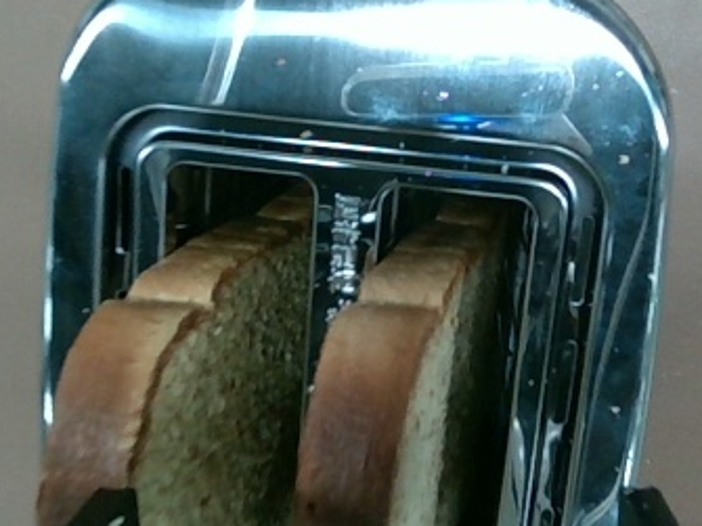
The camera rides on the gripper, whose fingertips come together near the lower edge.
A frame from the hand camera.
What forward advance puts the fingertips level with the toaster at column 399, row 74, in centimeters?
2.8 centimeters.
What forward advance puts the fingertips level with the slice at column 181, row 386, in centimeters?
1.2 centimeters.
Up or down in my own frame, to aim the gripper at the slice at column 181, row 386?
Up.
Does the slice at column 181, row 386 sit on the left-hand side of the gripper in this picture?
yes
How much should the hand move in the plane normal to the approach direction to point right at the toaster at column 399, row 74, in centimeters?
Right by 0.3 centimeters; up by 8.8 centimeters.
